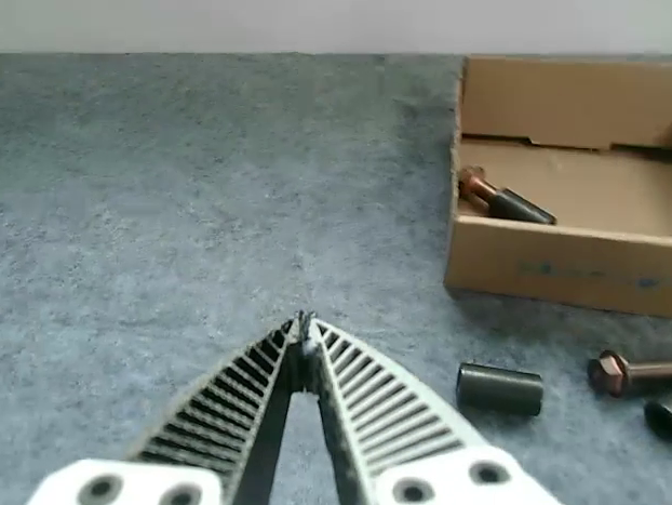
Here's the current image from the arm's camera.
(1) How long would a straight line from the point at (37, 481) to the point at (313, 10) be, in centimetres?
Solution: 38.7 cm.
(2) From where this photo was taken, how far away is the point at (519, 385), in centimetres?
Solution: 20.9 cm.
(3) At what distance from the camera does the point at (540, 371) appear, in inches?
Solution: 9.0 in.
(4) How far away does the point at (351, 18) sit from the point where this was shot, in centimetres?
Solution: 42.2 cm.
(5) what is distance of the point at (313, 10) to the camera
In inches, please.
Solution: 16.5 in.
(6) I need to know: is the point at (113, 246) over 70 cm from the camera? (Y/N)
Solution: N.
